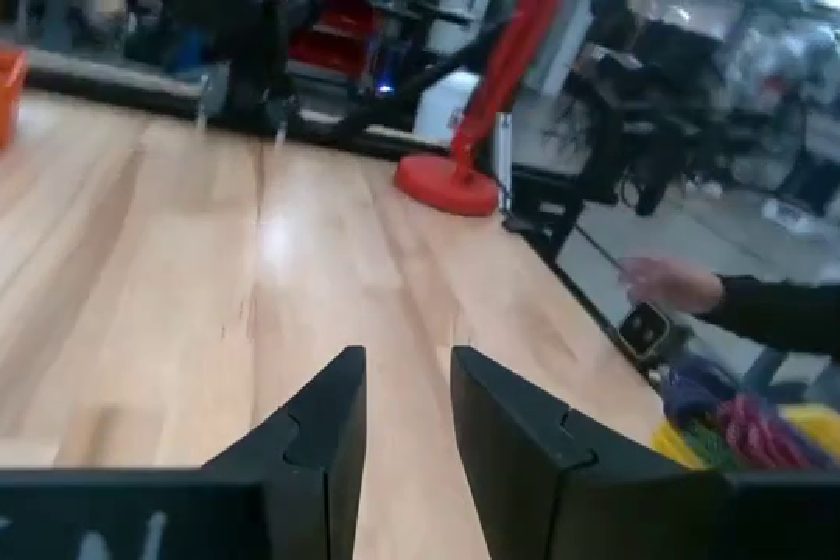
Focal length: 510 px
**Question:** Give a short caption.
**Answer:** Gripper over a wooden workbench

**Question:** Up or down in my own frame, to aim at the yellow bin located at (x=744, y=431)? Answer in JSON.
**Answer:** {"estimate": "down"}

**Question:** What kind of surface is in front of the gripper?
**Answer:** It is a light wooden tabletop with visible grain.

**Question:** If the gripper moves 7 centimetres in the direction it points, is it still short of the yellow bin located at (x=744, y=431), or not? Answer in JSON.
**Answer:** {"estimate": true}

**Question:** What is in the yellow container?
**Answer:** Bundles of purple, pink and green stringy material are in the yellow container.

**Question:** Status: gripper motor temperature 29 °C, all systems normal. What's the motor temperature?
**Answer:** The gripper motor temperature is 29 °C.

